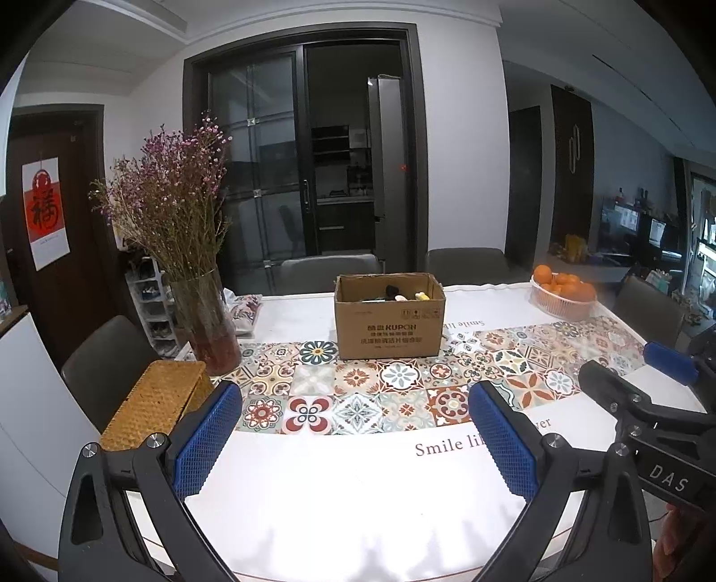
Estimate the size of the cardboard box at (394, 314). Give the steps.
Actual span ≈ 23.0 cm
Endpoints: (335, 317), (444, 313)
Span in the image = sqrt((444 - 335)^2 + (317 - 313)^2) = 109 px
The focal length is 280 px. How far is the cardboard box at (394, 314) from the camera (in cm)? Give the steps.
Depth = focal length * actual span / span in the image = 280 * 23.0 / 109 = 59.1 cm
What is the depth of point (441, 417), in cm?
46.0
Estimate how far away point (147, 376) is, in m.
0.438
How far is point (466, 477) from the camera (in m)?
0.340
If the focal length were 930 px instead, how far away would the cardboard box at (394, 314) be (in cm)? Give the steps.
Depth = focal length * actual span / span in the image = 930 * 23.0 / 109 = 196.2 cm
